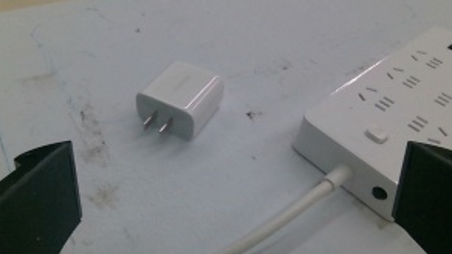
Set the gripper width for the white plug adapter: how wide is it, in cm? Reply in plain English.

The real-world width of the white plug adapter is close to 5.3 centimeters.

